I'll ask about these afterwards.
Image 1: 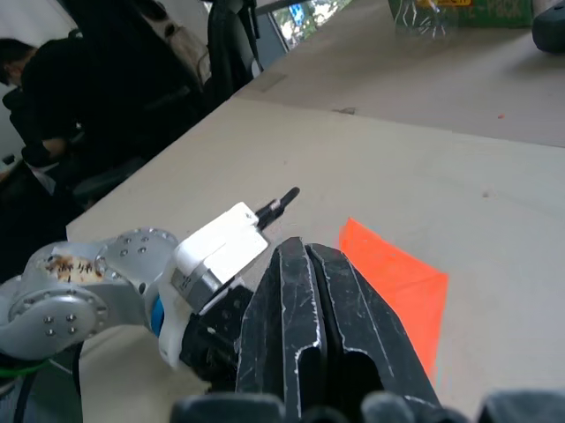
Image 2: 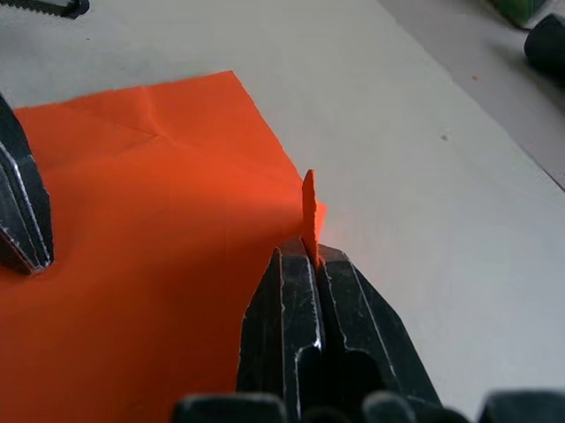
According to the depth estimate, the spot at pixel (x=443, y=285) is 131mm from the camera.
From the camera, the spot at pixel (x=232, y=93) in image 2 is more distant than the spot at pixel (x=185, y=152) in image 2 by 27mm.
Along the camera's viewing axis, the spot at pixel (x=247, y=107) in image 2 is 158mm out.
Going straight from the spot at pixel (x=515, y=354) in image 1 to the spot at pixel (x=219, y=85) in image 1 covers 807mm.
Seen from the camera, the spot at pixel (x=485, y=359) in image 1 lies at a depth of 174mm.
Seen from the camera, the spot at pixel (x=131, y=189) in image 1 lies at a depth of 598mm.
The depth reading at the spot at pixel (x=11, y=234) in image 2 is 88mm.
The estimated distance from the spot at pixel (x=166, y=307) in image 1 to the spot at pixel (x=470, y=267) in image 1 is 184mm.
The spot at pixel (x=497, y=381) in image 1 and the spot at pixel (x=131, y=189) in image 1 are 580mm apart.
